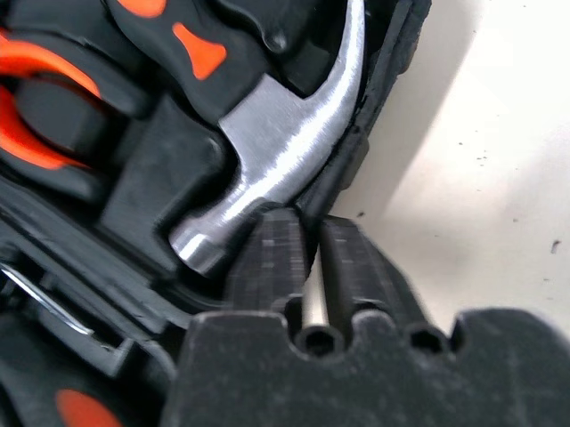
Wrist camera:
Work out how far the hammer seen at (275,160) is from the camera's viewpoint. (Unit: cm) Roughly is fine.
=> 10 cm.
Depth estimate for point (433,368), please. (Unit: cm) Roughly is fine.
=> 5 cm.
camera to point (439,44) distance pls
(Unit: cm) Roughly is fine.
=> 12 cm.
